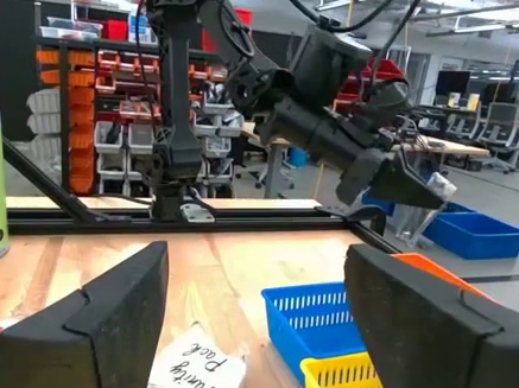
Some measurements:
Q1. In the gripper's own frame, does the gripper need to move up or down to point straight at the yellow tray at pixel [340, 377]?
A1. Down.

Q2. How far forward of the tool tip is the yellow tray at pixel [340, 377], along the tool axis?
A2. 15.7 cm.

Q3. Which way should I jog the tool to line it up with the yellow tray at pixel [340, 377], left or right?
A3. Right.

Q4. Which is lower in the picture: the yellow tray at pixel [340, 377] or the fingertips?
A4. The yellow tray at pixel [340, 377].

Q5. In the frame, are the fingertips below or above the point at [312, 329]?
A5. Above.

